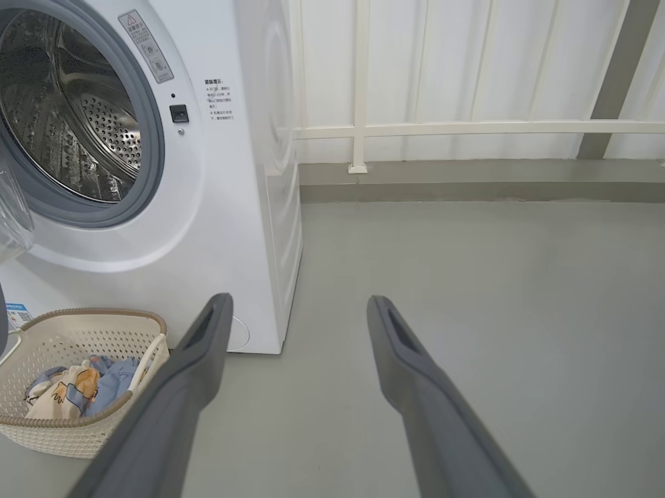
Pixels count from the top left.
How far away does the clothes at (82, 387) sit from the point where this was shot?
49.6 centimetres.
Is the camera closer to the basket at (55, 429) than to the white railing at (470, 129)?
Yes.
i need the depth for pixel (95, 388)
50.9 centimetres.
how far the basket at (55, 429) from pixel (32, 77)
55.8 centimetres.
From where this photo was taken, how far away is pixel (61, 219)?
48.5 centimetres.
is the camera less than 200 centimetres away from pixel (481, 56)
Yes.
